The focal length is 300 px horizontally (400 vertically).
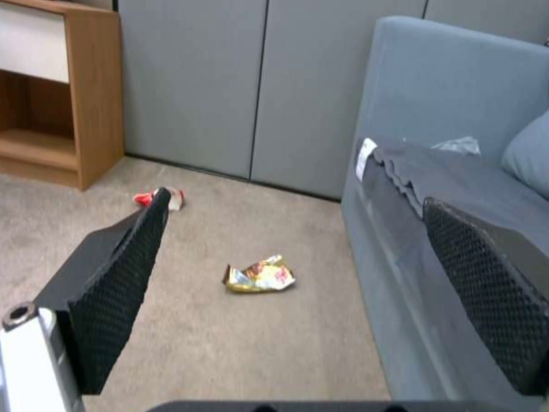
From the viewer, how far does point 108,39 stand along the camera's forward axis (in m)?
1.05

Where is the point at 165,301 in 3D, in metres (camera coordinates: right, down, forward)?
(-0.253, 0.166, 0.684)

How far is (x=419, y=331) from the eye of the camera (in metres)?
0.49

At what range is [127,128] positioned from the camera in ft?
4.05

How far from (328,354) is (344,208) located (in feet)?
1.98

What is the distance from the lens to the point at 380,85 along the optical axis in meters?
0.97

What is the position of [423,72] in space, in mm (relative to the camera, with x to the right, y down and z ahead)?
(475, -318, 943)

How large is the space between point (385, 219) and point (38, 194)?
1029mm

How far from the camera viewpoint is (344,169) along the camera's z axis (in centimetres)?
124.1

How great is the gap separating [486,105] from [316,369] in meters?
0.84

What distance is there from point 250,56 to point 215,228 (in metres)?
0.52

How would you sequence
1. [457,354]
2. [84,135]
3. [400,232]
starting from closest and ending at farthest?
[457,354]
[400,232]
[84,135]

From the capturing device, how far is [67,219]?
2.842 feet

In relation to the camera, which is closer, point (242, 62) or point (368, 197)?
point (368, 197)

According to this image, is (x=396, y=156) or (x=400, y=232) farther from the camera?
(x=396, y=156)

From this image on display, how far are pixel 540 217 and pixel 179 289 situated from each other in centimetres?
77.7

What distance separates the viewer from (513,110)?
3.075 ft

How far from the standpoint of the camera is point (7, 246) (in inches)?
28.94

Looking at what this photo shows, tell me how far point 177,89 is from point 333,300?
0.86 m

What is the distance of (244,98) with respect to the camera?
118.2 centimetres

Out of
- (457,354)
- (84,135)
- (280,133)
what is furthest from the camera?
(280,133)

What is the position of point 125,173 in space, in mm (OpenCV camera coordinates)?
(-577, -93, 1145)

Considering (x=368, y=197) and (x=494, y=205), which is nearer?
(x=494, y=205)
